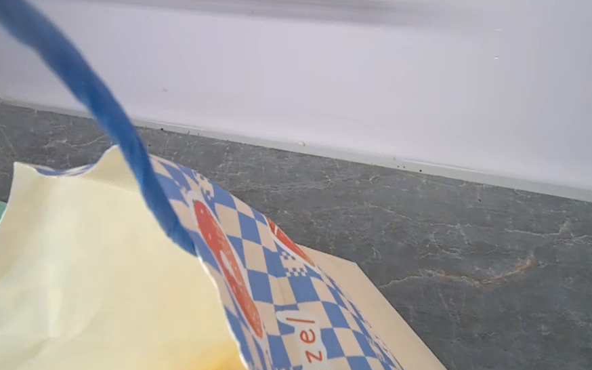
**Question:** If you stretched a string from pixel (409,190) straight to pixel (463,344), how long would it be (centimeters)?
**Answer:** 20.3

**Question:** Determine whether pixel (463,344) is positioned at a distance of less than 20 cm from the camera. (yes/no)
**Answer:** no

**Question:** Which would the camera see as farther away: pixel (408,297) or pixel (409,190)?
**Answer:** pixel (409,190)

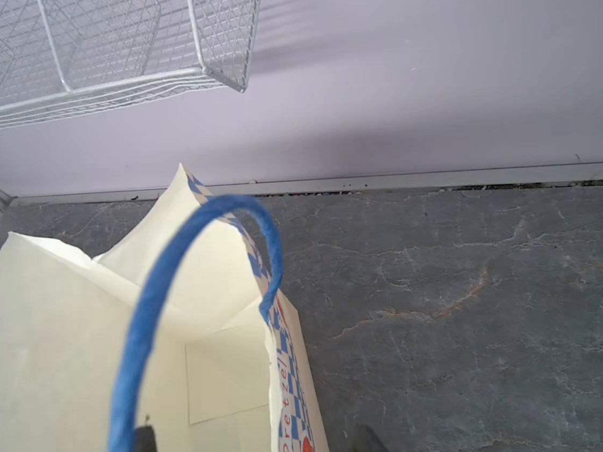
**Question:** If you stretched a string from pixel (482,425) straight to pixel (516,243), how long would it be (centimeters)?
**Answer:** 18.1

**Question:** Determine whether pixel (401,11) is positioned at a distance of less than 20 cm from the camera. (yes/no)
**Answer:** no

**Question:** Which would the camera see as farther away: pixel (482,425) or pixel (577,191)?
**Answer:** pixel (577,191)

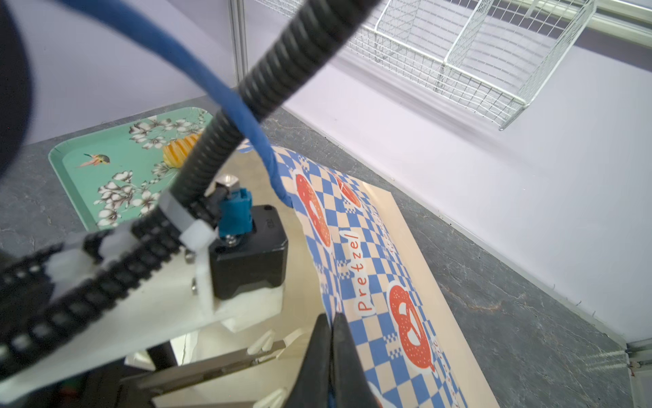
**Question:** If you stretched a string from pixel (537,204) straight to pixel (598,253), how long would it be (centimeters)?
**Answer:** 12.6

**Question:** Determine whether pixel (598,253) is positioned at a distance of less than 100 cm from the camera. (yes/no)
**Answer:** yes

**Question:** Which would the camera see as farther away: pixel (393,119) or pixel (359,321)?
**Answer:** pixel (393,119)

